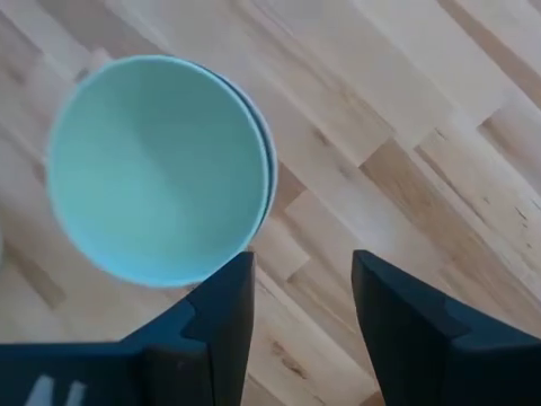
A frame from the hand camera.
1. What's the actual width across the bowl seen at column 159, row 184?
0.149m
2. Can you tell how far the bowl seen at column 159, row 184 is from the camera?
0.287m
